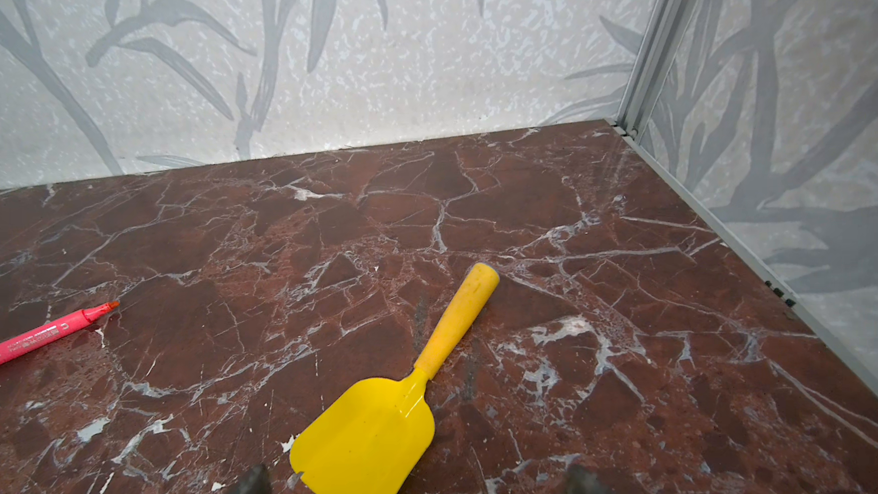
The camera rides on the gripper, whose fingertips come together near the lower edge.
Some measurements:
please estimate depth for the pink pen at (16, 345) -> Roughly 29.7 cm from the viewpoint.
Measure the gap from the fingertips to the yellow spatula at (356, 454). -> 13.8 cm.
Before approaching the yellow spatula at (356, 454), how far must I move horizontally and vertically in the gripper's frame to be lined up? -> The gripper should go 3.4 cm left and 10.0 cm down.
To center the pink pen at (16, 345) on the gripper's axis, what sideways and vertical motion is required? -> The sideways and vertical offset from the gripper's axis to the pink pen at (16, 345) is 34.6 cm left and 8.9 cm down.
